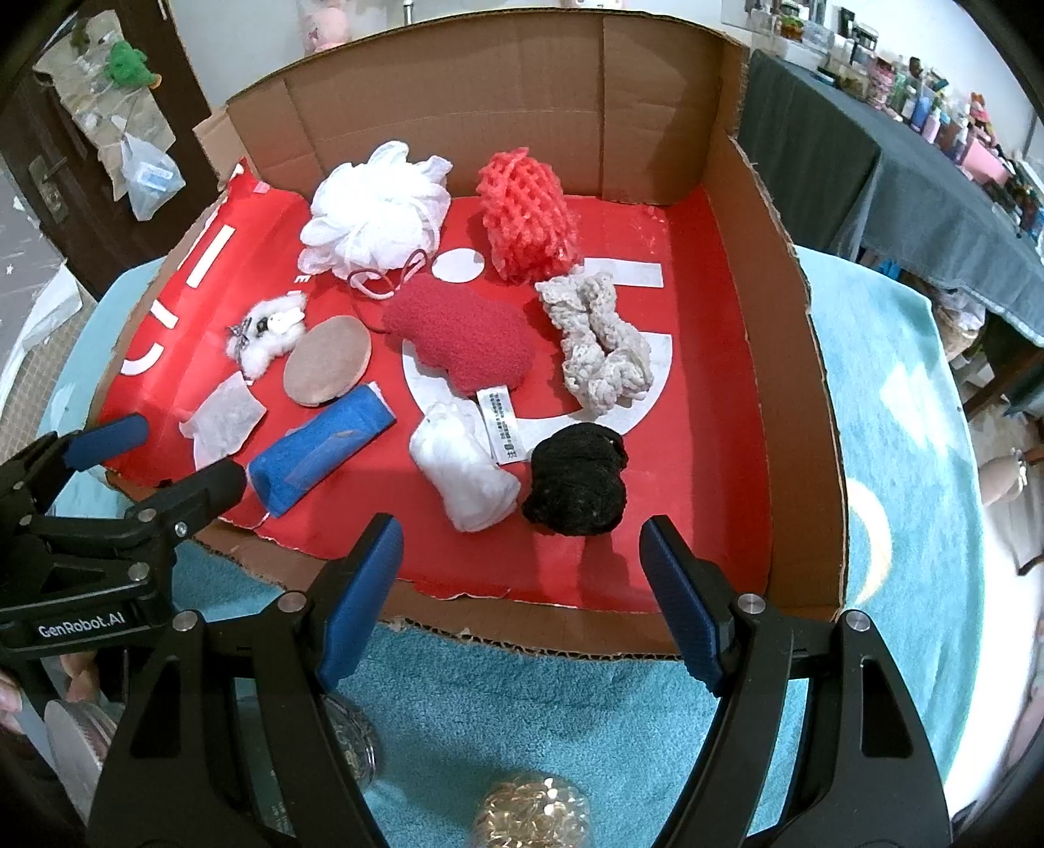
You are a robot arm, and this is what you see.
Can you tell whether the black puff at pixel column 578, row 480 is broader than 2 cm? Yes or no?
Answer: yes
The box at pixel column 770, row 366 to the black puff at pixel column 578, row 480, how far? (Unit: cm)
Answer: 8.6 cm
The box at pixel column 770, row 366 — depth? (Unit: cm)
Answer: 13.0 cm
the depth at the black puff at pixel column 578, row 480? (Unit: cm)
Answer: 13.2 cm
